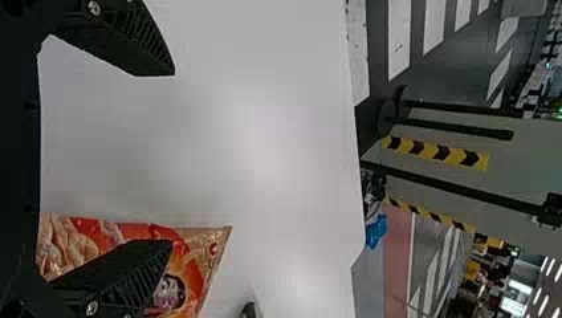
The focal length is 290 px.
Give me the range from the camera to the snack bag at (199, 249). I need it in metres. -> 0.34 metres
How far does the camera sit from pixel (407, 130) in metres? -> 2.50 metres
If you measured from the camera, would pixel (506, 192) or pixel (119, 13) be closer? -> pixel (119, 13)
Is pixel (485, 223) more in the foreground than pixel (113, 90)? (yes/no) -> no
Which lies at a shorter distance from the camera: pixel (506, 199) or pixel (469, 65)? -> pixel (506, 199)
